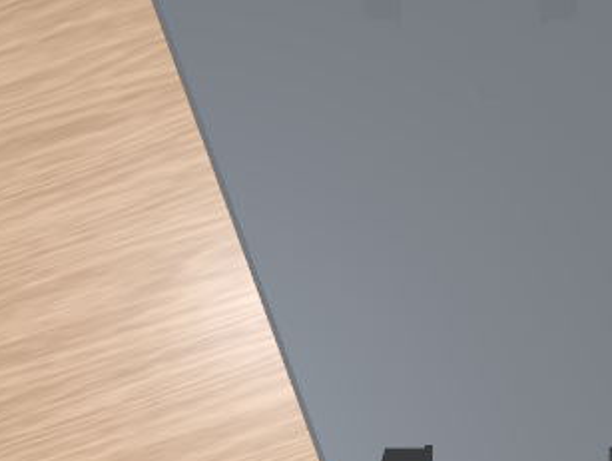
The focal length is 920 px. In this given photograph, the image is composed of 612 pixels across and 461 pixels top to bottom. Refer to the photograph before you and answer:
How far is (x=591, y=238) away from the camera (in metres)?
0.195

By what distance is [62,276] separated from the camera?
1061 mm

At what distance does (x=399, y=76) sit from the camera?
0.645 feet

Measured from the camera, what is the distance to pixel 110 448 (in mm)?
1083

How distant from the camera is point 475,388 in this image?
20.4 centimetres

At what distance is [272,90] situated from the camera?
0.201 meters

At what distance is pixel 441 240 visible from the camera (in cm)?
20.0

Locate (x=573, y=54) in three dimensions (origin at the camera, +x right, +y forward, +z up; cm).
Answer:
(5.7, 19.0, 3.8)

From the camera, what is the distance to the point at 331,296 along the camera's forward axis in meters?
0.206

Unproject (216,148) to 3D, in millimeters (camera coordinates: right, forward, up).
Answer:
(-19, 205, 18)

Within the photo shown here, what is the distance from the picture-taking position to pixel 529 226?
19.7 cm
